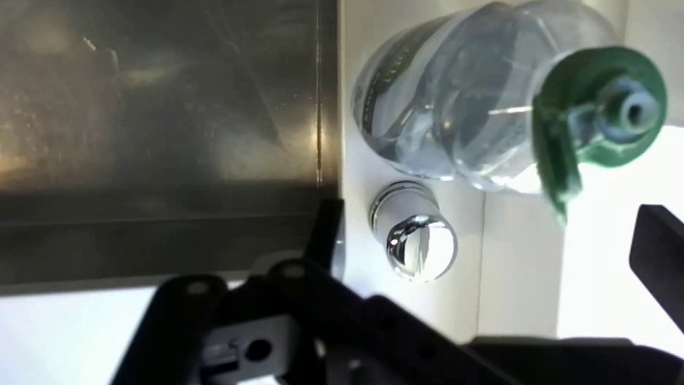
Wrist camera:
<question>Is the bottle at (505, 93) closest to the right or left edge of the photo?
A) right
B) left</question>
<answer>A</answer>
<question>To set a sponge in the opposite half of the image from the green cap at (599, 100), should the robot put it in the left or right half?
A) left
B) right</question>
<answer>A</answer>
